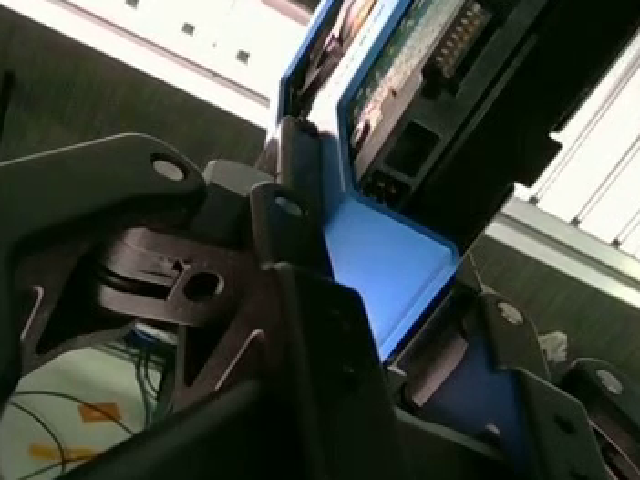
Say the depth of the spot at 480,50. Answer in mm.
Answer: approx. 124 millimeters
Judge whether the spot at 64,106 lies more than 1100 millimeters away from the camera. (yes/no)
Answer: yes
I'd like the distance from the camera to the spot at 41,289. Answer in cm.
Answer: approx. 9.2 centimeters
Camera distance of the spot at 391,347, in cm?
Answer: approx. 14.6 centimeters
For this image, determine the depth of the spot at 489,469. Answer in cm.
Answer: approx. 9.3 centimeters
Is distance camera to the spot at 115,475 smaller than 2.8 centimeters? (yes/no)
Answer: no
